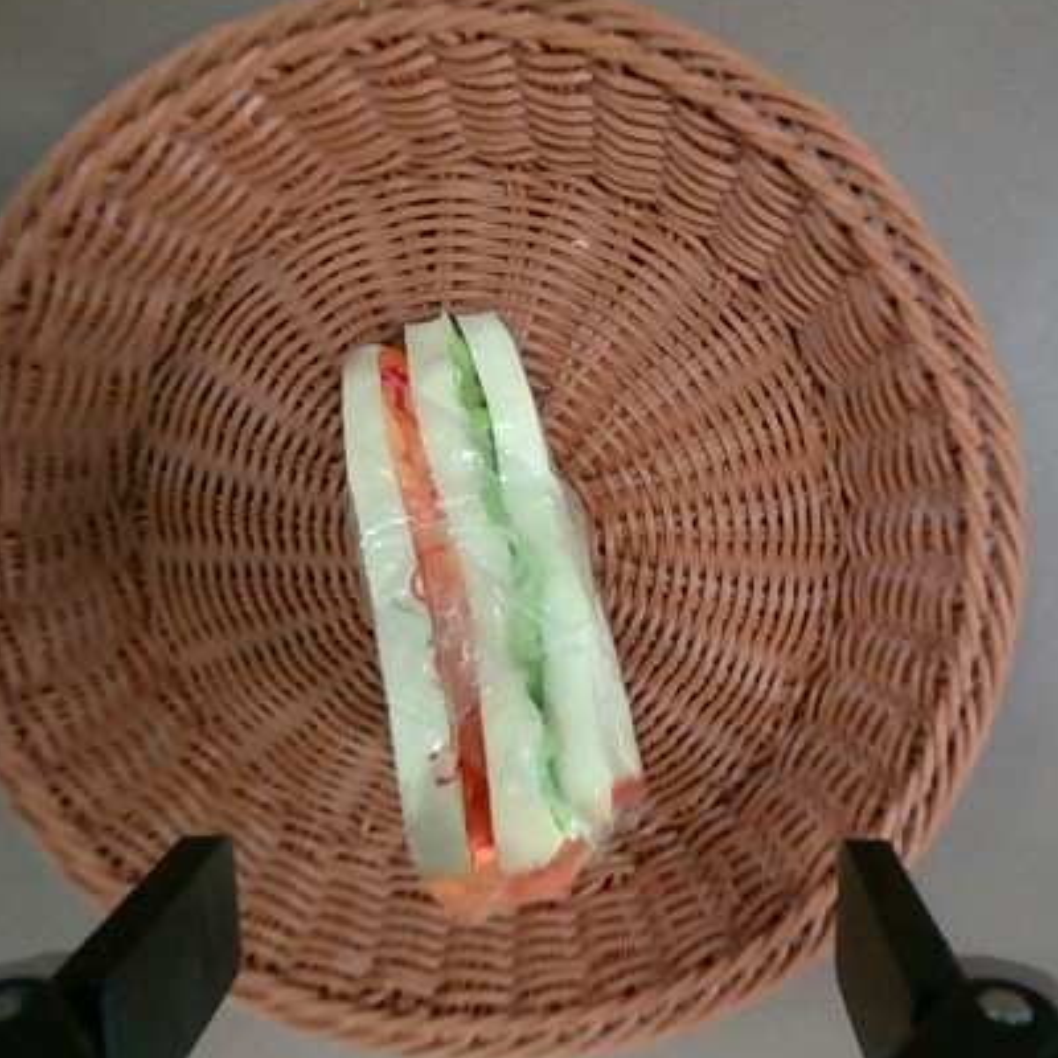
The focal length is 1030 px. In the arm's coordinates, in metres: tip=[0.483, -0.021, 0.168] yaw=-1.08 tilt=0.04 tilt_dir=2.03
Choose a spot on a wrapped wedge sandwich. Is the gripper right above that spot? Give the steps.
Wrapped wedge sandwich: pixel (485, 636)
Going straight down, the gripper lands at: (571, 733)
Gap right in the image: about -0.021 m
Gap up in the image: about 0.017 m
Image right, in the arm's axes = (cos(yaw), sin(yaw)) = (cos(-1.08), sin(-1.08)) = (0.471, -0.882)
Image up, in the arm's axes = (-sin(yaw), cos(yaw)) = (0.882, 0.471)
Move = gap right * image right + gap up * image up = -0.021 * (0.471, -0.882) + 0.017 * (0.882, 0.471) = (0.005, 0.027) m
New position = tip + move = (0.483, -0.021) + (0.005, 0.027) = (0.488, 0.006) m
Distance to move = sqrt(0.005^2 + 0.027^2) = 0.027 m
Lined up (within 0.02 m)? 0.027 >= 0.02, so no
